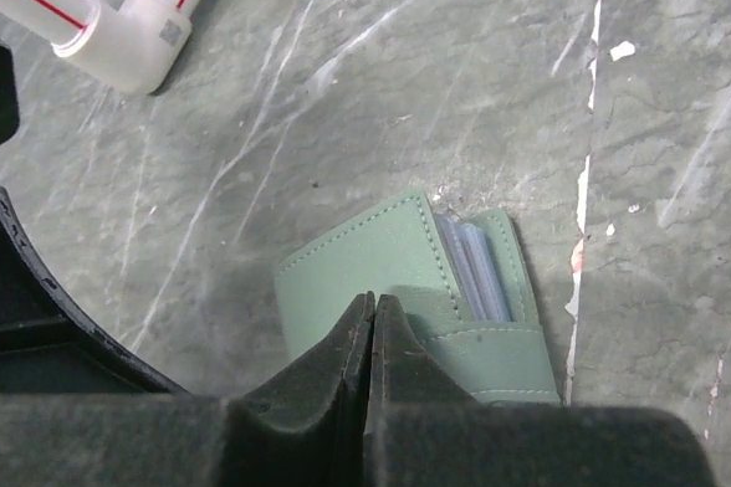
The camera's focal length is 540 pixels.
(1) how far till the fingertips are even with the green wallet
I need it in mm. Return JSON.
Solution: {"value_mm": 14}
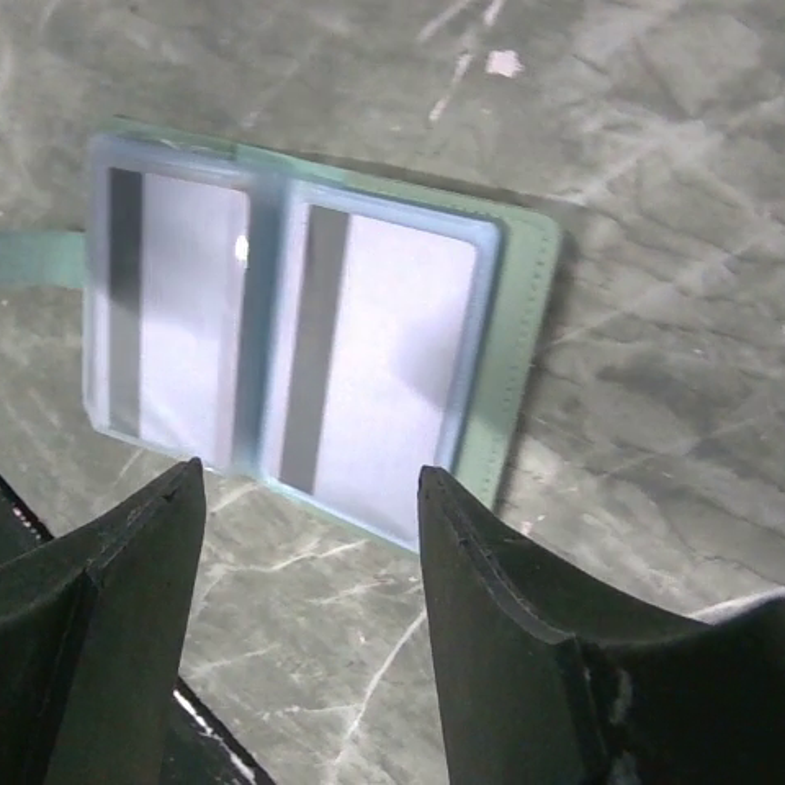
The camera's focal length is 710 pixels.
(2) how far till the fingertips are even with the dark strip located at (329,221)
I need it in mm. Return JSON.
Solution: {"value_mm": 75}
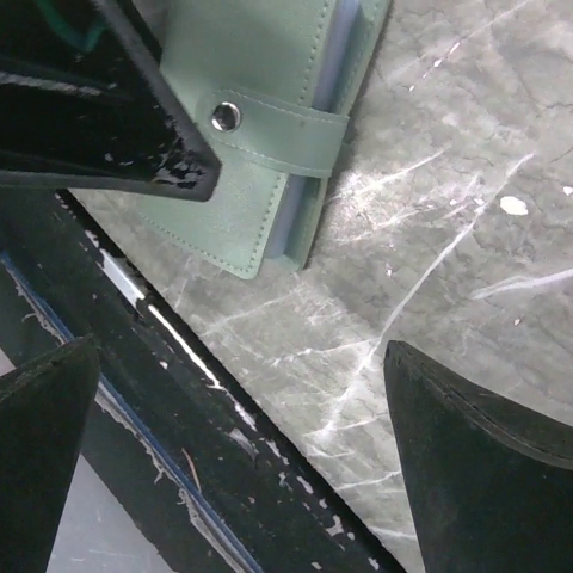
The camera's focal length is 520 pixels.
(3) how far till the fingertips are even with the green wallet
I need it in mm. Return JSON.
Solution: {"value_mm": 94}
